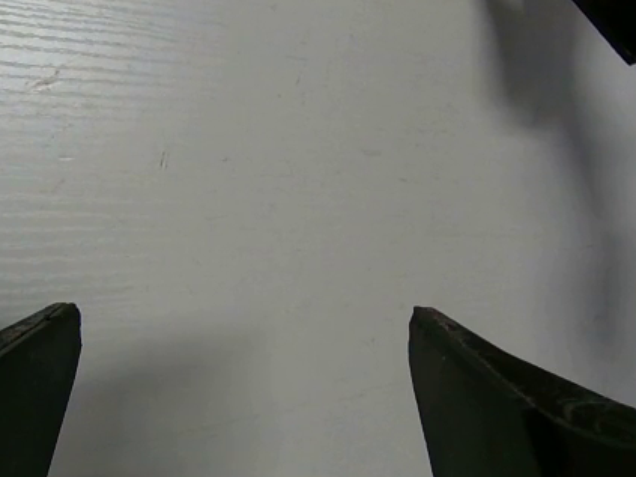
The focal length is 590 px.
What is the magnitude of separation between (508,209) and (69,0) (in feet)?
0.83

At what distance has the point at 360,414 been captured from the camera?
0.29 m

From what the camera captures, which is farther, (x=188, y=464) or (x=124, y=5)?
(x=188, y=464)

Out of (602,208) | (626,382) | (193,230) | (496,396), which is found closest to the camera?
(496,396)

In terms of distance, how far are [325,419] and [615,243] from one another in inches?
10.17

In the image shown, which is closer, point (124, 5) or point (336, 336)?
point (124, 5)

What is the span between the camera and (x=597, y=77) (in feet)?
1.27

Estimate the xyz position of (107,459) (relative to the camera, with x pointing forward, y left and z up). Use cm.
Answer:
(21.3, 7.9, -8.3)

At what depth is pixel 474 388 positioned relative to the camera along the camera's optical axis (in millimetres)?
104

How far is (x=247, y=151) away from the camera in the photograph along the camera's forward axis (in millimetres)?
238

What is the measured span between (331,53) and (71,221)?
13.3cm

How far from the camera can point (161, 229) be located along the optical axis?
0.22 m

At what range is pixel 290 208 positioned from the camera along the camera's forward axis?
0.25m

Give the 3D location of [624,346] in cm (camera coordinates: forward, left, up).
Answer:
(44.4, -22.1, -7.8)

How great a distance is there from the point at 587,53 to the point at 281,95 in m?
0.23

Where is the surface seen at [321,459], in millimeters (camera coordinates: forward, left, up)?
(279, -1, -105)

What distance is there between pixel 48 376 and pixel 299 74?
0.17 m

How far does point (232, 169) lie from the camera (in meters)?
0.23

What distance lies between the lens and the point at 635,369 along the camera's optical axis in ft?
1.50

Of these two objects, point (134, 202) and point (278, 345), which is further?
point (278, 345)

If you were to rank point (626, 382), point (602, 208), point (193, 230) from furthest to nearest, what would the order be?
point (626, 382) → point (602, 208) → point (193, 230)

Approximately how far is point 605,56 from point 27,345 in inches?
15.27

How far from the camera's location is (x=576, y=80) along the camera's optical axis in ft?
1.23
